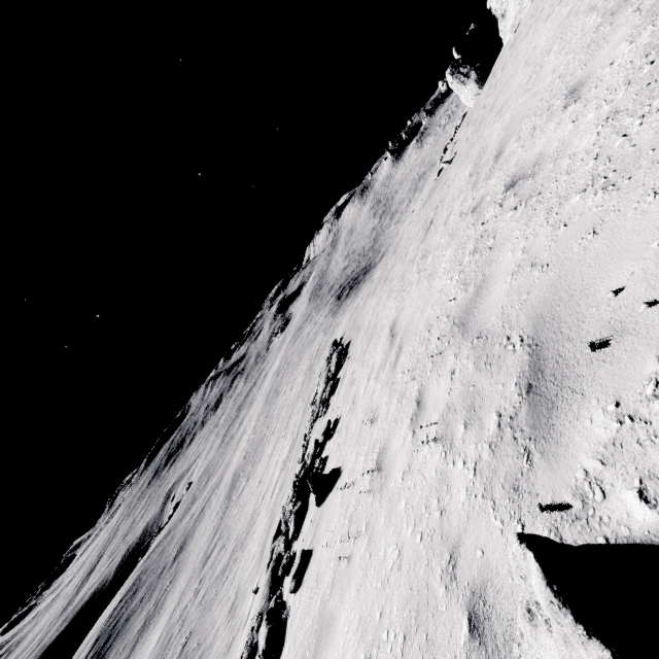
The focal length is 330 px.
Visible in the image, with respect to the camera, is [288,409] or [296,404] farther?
[288,409]

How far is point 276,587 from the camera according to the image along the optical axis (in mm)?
8477

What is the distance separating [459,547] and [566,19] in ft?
29.6

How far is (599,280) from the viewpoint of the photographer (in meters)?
2.01

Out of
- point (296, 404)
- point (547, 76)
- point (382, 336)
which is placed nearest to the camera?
point (547, 76)

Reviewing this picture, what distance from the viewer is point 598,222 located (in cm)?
226

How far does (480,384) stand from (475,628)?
164 cm

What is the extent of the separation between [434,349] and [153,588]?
59.8m

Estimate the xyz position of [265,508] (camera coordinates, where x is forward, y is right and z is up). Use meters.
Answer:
(23.45, -4.58, -12.72)

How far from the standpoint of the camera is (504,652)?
158 centimetres

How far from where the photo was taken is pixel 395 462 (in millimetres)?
3982

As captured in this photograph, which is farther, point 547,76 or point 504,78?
point 504,78

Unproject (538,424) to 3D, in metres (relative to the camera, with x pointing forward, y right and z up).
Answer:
(1.99, 1.26, -0.58)

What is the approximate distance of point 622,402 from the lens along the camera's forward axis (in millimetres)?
1538

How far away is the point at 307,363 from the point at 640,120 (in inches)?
1328

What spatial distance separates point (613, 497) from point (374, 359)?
7072 millimetres

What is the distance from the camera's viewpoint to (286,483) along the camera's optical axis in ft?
67.8

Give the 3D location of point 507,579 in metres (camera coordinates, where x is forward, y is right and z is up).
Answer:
(1.74, 0.94, -1.32)

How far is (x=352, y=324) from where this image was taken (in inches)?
724

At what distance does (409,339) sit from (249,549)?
73.4 ft

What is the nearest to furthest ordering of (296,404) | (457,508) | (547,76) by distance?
(457,508) < (547,76) < (296,404)

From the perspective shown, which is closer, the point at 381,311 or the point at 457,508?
the point at 457,508

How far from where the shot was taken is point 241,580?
65.0 feet
